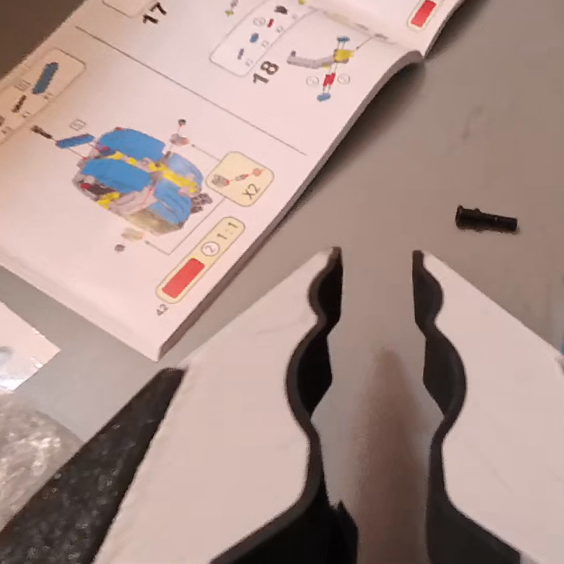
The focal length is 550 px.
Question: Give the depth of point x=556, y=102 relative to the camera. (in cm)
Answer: It's roughly 24.2 cm from the lens.

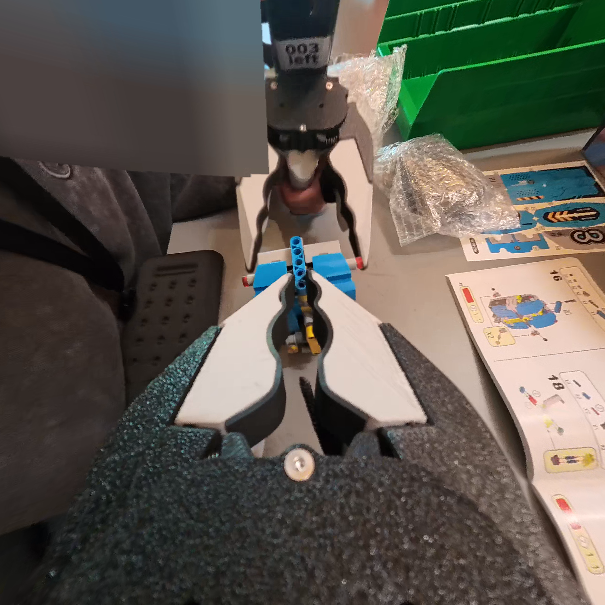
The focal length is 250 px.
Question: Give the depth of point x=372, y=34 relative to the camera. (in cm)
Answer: It's roughly 50.1 cm from the lens.

